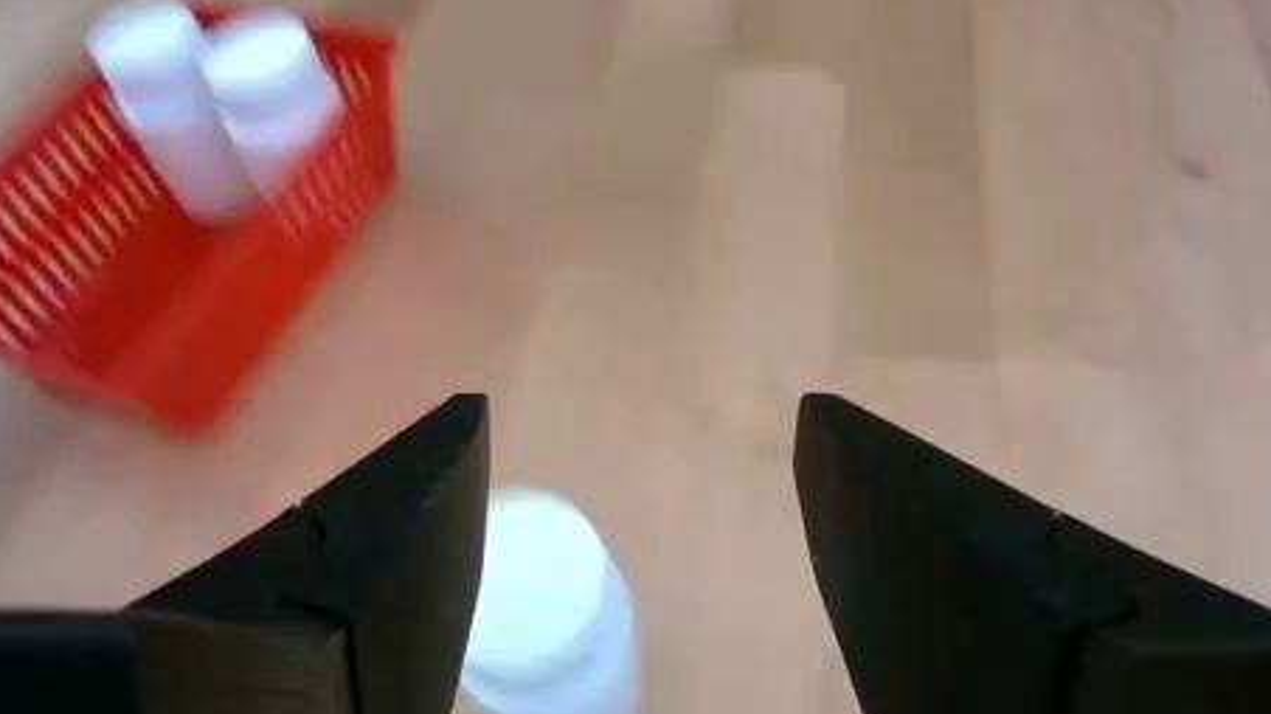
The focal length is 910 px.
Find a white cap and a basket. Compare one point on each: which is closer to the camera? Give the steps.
White cap: pixel (544, 580), depth ≈ 17.8 cm
Basket: pixel (130, 302), depth ≈ 33.1 cm
Depths: 17.8 < 33.1
Closer to the camera: white cap
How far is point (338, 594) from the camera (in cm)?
6.1
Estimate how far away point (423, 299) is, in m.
0.317
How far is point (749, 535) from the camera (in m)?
0.250
